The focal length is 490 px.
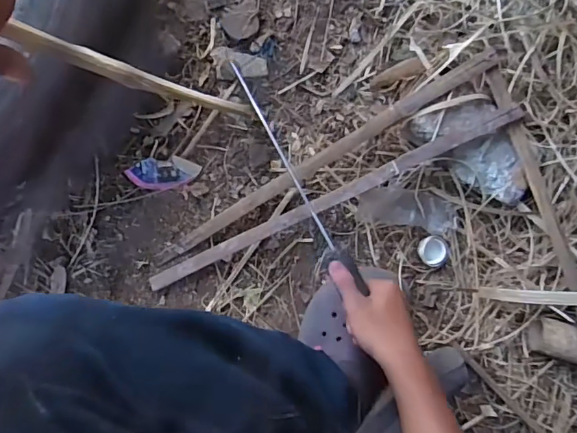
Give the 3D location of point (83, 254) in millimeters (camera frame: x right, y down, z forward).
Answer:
(-278, 52, 662)

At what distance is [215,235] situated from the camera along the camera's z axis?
2.156 feet

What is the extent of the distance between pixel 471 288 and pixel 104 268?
1.625 ft

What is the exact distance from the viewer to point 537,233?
63.7cm

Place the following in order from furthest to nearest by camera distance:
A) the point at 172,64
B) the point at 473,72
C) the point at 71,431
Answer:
the point at 172,64, the point at 473,72, the point at 71,431

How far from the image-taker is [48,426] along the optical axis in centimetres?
27.4

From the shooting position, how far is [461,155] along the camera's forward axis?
1.985 feet

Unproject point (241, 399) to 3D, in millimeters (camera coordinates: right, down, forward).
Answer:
(-41, 161, 431)

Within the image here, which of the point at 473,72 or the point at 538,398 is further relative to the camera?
the point at 538,398

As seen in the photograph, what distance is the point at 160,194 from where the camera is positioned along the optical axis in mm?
660

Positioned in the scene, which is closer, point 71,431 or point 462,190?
point 71,431

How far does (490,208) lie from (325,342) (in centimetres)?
28.4

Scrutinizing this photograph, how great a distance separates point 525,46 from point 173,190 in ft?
1.592

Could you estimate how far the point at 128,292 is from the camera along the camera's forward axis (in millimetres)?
666

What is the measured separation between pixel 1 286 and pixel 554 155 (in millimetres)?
741

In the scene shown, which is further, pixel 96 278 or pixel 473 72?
pixel 96 278

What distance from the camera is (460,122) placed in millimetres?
590

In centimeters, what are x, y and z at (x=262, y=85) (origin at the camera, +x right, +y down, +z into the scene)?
(-3.5, -17.7, 65.8)

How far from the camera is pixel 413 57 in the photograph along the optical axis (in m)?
0.642

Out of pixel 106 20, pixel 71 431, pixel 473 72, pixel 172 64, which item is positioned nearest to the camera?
pixel 71 431

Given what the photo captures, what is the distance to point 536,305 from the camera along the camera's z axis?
616 millimetres

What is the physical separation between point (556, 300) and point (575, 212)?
115 mm

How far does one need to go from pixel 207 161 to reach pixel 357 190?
20.6 cm
